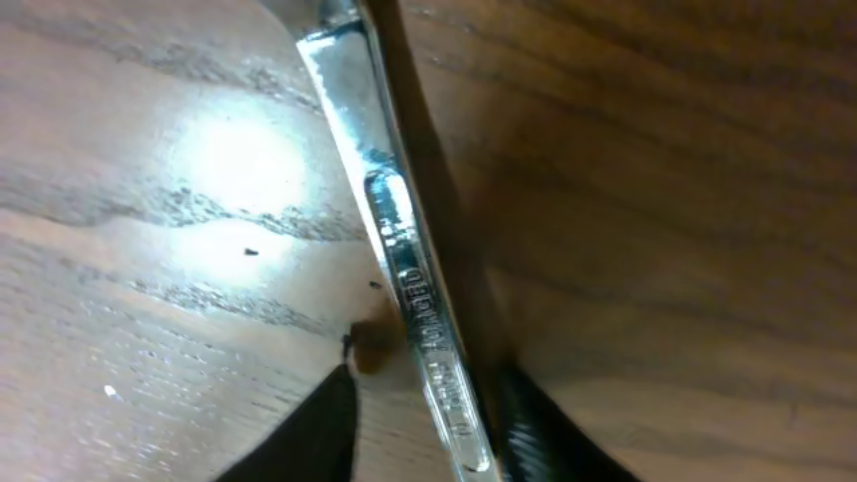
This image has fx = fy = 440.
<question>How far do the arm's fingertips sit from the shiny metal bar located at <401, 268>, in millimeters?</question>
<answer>about 35 mm</answer>
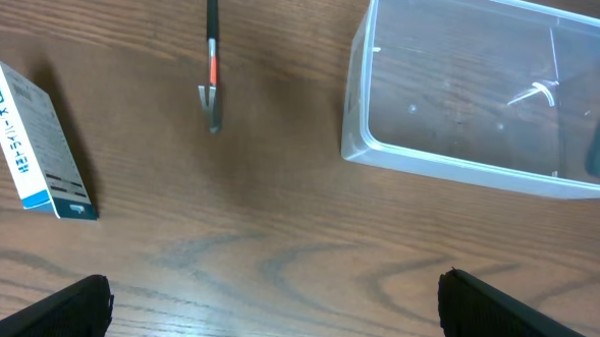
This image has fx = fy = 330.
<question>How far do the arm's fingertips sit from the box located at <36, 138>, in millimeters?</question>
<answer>about 283 mm</answer>
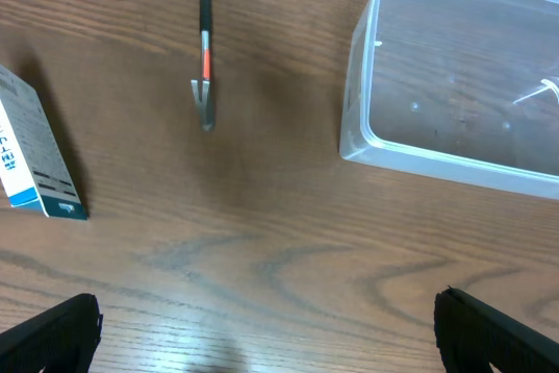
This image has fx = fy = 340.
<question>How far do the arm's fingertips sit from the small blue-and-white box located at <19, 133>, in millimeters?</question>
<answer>about 276 mm</answer>
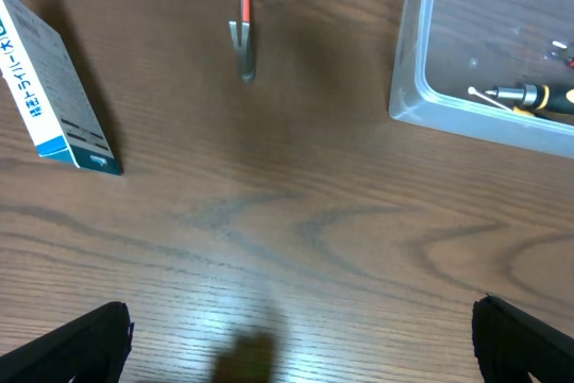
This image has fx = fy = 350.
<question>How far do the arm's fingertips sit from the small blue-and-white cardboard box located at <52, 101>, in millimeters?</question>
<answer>about 262 mm</answer>
